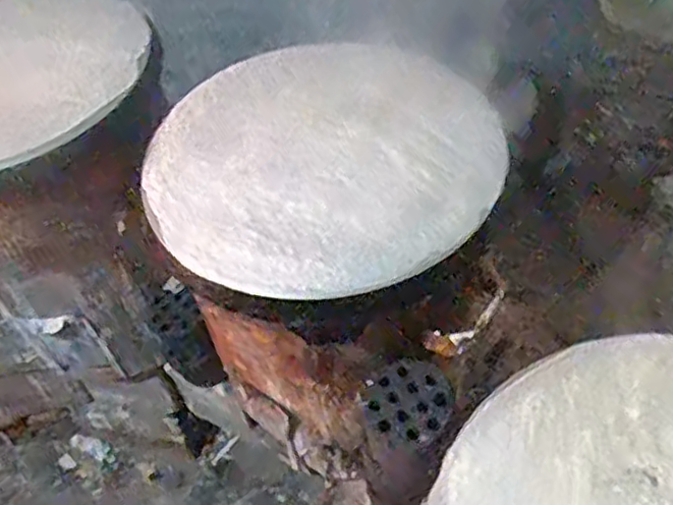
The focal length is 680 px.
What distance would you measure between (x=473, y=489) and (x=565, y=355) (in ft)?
0.46

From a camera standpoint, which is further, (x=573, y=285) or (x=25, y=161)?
(x=573, y=285)

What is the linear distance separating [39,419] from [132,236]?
632mm

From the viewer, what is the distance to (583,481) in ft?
1.61

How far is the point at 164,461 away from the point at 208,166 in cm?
88.3

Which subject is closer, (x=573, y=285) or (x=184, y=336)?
(x=184, y=336)

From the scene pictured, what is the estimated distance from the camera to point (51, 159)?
830 millimetres

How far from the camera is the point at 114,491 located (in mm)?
1425

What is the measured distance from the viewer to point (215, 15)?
1.04 metres

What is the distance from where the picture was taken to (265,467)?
143.2 cm

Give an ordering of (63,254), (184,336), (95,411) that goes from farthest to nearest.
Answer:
(95,411) → (184,336) → (63,254)

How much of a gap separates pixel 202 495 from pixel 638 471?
1.11m

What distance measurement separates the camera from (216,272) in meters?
0.64

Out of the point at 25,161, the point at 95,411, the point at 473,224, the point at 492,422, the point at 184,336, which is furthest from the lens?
the point at 95,411

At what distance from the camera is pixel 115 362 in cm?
112.9

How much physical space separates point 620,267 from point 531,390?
3.189 ft

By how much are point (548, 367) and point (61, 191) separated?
0.64 metres

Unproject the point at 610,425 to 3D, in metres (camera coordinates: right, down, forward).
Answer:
(0.210, 0.132, 0.520)

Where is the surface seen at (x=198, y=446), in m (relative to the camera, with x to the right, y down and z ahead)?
(-0.283, 0.397, 1.389)

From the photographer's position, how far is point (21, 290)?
97.3 centimetres

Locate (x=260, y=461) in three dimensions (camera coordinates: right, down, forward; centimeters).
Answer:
(-16.1, 44.1, 143.1)

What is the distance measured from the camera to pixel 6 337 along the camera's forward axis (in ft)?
3.85

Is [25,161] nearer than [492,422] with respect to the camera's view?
No
